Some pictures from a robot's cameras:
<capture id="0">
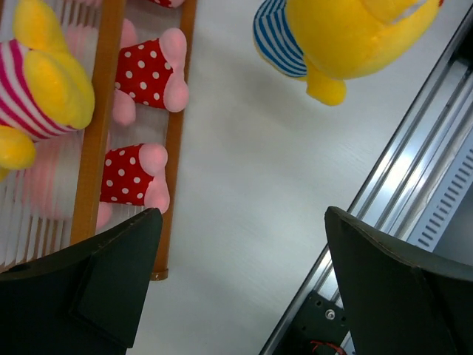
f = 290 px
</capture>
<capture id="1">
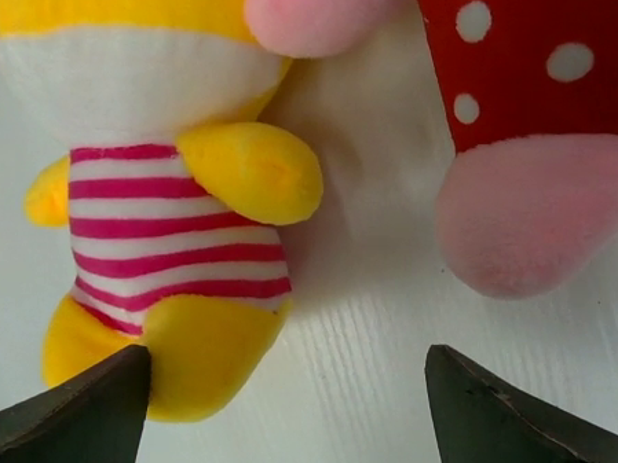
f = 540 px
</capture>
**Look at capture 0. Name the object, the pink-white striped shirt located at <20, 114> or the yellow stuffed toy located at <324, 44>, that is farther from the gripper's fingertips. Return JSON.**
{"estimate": "pink-white striped shirt"}

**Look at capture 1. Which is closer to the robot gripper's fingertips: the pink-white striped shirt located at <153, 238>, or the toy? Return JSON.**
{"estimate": "pink-white striped shirt"}

